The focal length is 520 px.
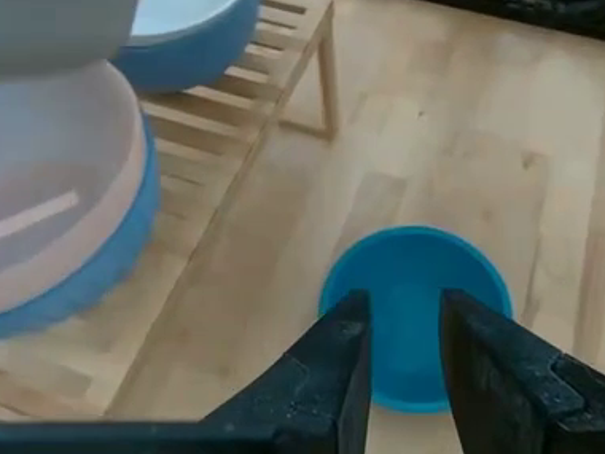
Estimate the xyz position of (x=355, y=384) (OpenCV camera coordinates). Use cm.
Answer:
(0.7, 2.1, 6.9)

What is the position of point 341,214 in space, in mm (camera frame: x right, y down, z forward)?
(41, -13, 525)

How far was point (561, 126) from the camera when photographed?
21.69 inches

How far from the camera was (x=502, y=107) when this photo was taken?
0.57m

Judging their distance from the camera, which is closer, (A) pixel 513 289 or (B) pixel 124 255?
(B) pixel 124 255

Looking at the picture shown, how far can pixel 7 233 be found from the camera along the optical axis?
1.004 feet

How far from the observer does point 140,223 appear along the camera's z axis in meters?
0.29

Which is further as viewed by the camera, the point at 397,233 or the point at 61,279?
the point at 397,233

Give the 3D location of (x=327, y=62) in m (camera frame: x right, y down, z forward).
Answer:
(0.024, -0.153, 0.480)

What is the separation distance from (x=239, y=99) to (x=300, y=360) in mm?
343

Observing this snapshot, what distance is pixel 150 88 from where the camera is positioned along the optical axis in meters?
0.35

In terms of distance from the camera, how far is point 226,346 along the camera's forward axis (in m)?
0.47

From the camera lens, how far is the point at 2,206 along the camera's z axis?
318 mm

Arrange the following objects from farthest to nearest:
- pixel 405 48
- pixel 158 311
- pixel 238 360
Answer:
pixel 405 48
pixel 238 360
pixel 158 311

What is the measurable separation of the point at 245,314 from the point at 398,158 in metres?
0.23

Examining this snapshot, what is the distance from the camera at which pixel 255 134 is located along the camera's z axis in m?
0.37

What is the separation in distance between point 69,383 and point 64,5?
21.2 centimetres

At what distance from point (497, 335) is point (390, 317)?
0.40 meters

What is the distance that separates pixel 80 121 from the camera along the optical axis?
1.061 feet

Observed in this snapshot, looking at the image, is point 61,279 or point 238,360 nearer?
point 61,279

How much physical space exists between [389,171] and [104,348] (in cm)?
33.9

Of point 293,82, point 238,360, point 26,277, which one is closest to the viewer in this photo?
point 26,277

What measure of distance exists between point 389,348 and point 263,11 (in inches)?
12.01
